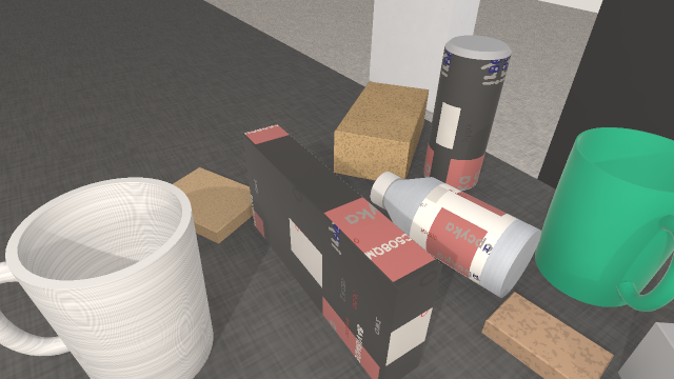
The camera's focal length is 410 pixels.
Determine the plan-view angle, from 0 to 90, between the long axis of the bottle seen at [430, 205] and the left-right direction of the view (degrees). Roughly 45 deg
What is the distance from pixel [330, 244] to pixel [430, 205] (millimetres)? Roughly 101 mm
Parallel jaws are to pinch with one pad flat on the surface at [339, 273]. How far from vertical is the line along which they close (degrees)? Roughly 90 deg
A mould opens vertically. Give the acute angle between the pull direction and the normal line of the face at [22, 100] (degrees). Roughly 0 deg
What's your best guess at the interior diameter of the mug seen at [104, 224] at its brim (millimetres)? Roughly 71 mm
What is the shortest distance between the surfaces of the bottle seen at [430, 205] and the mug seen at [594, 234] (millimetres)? Roughly 8 mm
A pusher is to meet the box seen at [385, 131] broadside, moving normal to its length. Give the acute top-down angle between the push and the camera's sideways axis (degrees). Roughly 17 deg
